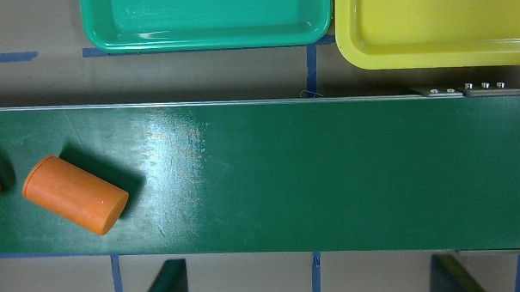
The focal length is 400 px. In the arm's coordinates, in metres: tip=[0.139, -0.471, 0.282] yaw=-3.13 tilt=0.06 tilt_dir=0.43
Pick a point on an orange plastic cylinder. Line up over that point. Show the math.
Orange plastic cylinder: at (65, 190)
Going straight down, the gripper lands at: (302, 151)
Error right in the image ≈ -0.217 m
Error up in the image ≈ -0.026 m
Image right, in the arm's axes = (cos(yaw), sin(yaw)) = (cos(-3.13), sin(-3.13)) = (-1.000, -0.012)
Image up, in the arm's axes = (-sin(yaw), cos(yaw)) = (0.012, -1.000)
Move = error right × image right + error up × image up = -0.217 × (-1.000, -0.012) + (-0.026) × (0.012, -1.000) = (0.217, 0.029) m
New position = tip + move = (0.139, -0.471) + (0.217, 0.029) = (0.356, -0.442) m
Distance to move = √(0.217² + 0.029²) = 0.219 m
Lined up before moving (within 0.02 m)? 0.219 ≥ 0.02, so no
